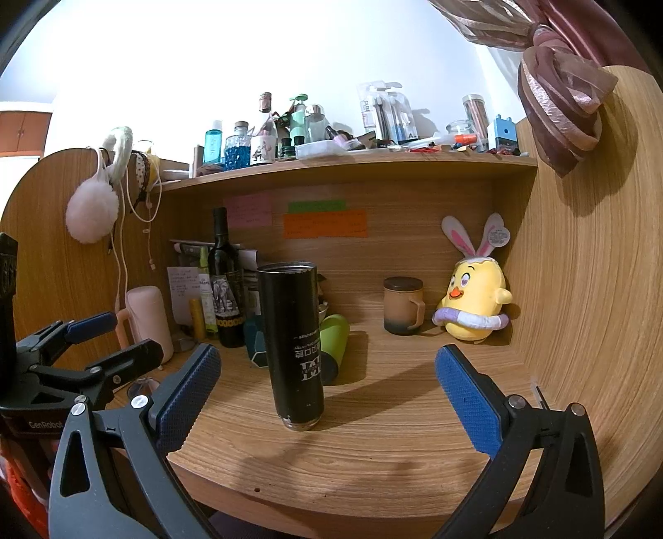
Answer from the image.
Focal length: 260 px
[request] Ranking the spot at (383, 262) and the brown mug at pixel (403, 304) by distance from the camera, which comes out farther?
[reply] That would be the spot at (383, 262).
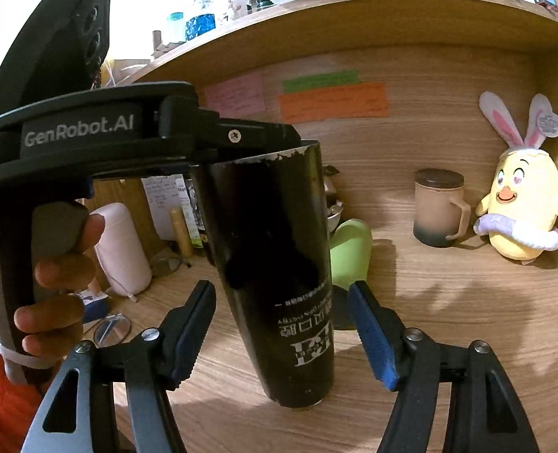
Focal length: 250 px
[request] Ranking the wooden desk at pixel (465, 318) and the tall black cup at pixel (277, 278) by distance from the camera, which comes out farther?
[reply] That would be the wooden desk.
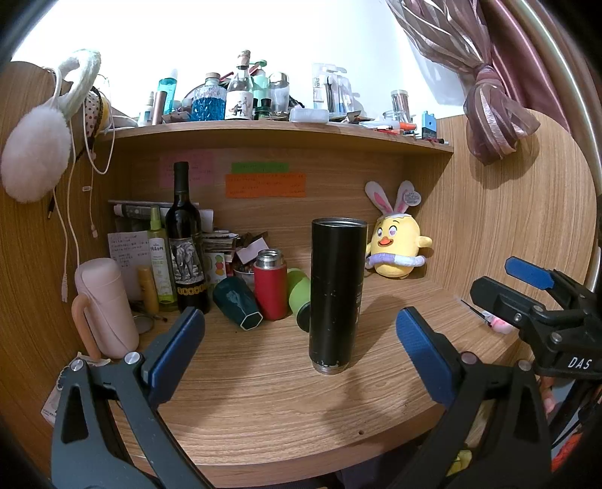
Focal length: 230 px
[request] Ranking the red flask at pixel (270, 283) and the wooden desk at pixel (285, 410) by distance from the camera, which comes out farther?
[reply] That would be the red flask.
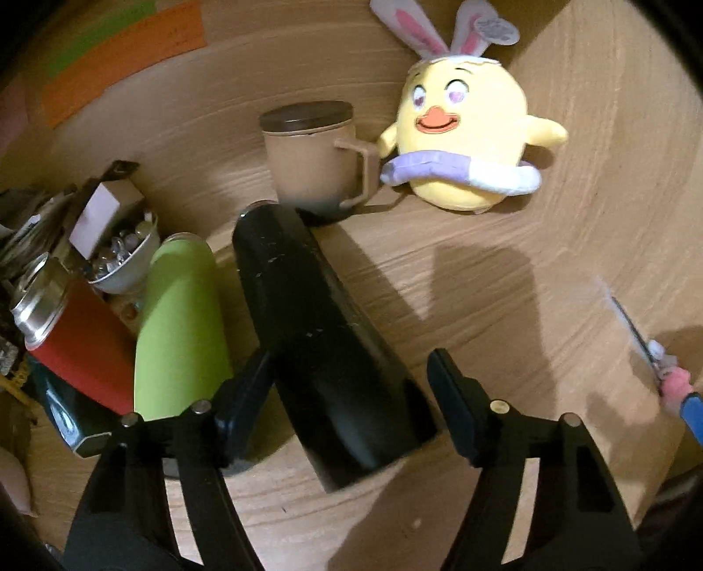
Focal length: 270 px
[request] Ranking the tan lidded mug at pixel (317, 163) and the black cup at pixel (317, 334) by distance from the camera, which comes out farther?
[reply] That would be the tan lidded mug.
